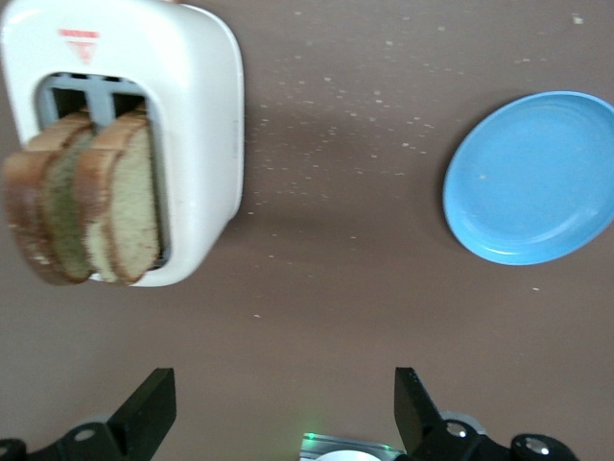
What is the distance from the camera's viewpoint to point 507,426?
1.989ft

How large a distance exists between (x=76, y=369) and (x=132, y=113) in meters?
0.513

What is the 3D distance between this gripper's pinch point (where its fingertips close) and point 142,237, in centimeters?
16.4

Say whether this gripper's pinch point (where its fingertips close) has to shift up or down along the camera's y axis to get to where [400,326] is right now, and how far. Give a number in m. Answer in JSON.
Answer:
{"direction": "down", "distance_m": 0.067}

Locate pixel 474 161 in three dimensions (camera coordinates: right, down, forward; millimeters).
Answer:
(181, -80, 409)

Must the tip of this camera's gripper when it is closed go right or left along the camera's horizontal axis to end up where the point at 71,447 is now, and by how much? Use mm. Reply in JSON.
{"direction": "left", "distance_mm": 53}

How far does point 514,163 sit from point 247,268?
344 mm

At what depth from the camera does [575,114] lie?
1.247 feet

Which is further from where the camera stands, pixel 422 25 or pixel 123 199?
pixel 422 25

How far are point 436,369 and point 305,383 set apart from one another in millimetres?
201

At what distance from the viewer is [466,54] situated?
0.370 metres

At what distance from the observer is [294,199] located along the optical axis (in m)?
0.447

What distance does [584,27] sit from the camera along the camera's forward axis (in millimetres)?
357

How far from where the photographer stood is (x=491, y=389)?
1.870ft

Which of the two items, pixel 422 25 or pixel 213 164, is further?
pixel 422 25

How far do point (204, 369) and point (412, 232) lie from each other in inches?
14.93

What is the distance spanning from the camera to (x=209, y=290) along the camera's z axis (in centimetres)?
51.2

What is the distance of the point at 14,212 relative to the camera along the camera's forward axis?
212 millimetres

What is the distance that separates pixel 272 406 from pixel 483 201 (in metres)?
0.453

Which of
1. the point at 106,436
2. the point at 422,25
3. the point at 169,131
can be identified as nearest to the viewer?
the point at 106,436

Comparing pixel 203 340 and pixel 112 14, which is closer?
pixel 112 14

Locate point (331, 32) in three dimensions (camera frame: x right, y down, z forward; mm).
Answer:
(21, -201, 367)

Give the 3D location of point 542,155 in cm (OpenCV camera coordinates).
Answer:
(25.5, -8.7, 40.5)

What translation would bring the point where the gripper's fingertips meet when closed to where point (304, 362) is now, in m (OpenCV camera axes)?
(0.001, 0.131, 0.398)

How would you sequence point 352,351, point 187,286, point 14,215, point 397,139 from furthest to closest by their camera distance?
point 352,351
point 187,286
point 397,139
point 14,215

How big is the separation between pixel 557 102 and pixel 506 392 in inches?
16.94

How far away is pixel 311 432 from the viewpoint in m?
0.634
